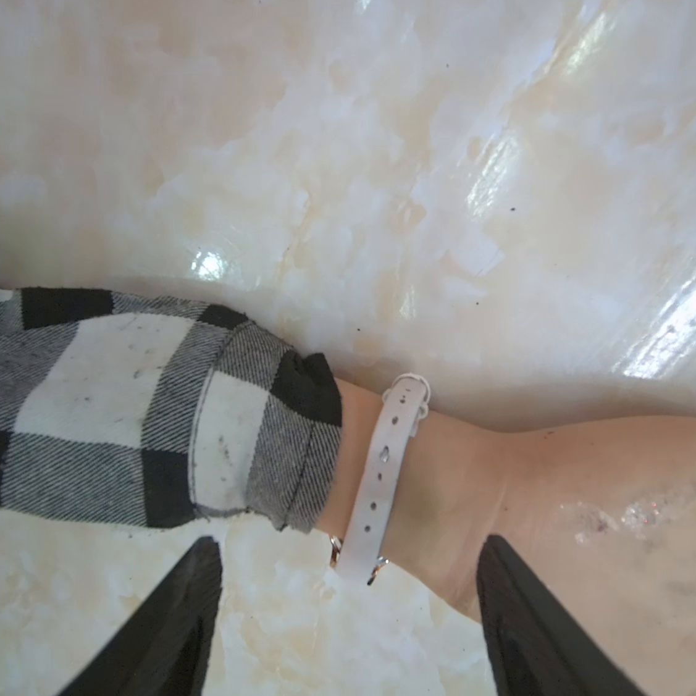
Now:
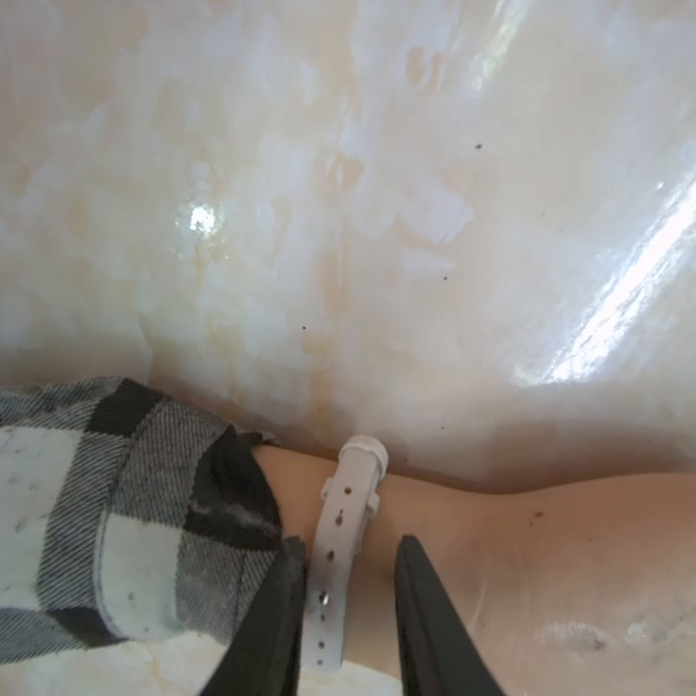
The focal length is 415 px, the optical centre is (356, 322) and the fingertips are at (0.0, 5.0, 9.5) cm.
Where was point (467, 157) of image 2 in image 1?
[503, 215]
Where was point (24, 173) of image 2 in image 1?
[159, 180]
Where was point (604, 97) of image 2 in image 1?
[604, 190]
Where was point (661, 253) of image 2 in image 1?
[640, 306]
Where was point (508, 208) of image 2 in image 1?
[531, 257]
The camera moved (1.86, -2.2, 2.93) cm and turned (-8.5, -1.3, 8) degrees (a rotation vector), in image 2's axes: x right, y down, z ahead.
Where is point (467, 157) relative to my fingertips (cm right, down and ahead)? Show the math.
Match in image 1: (503, 215)
Lens distortion: small
Without the rotation = (503, 215) rotated by (8.5, 1.3, -8) degrees = (500, 123)
Shift in y = 123 - 157 = -34 px
Pixels from centre = 123 - 322 = -199 px
Depth = (focal length · move down - pixels from centre · move ahead) / shift = (415 · (-2.2) - (-199) · 2.93) / (-34) = (-913 - (-583.07)) / (-34) = -329.93 / (-34) = 9.7 cm
Right of the camera ≈ 2.6 cm
Down from the camera ≈ -3.6 cm
Offset = (right, down, depth) - fingertips = (2.6, -3.6, 9.7) - (0.0, 5.0, 9.5) = (2.6, -8.6, 0.2) cm
Between the fingers? no
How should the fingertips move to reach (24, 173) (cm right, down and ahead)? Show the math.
Match in image 1: (159, 180)
Lens distortion: small
Without the rotation = (159, 180) rotated by (8.5, 1.3, -8) degrees = (136, 140)
Shift in x = 136 - 24 = 112 px
Pixels from centre = 136 - 356 = -220 px
Depth = (focal length · move right - pixels from centre · move ahead) / shift = (415 · 1.86 - (-220) · 2.93) / 112 = (771.9 - (-644.6)) / 112 = 1416.5 / 112 = 12.6 cm
Right of the camera ≈ -10.1 cm
Down from the camera ≈ -4.3 cm
Offset = (right, down, depth) - fingertips = (-10.1, -4.3, 12.6) - (0.0, 5.0, 9.5) = (-10.1, -9.3, 3.1) cm
Between the fingers? no
